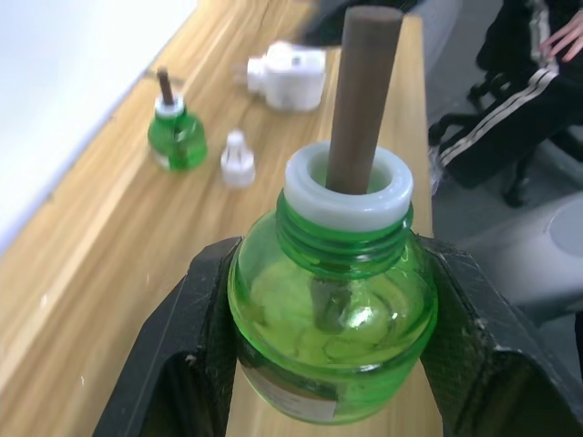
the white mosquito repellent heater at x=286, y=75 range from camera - 0.323m.
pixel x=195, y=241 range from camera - 0.269m.
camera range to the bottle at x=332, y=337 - 0.065m.
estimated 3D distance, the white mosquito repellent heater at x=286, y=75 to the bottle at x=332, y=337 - 0.298m.
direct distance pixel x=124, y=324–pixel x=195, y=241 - 0.073m.
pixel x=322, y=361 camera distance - 0.065m.
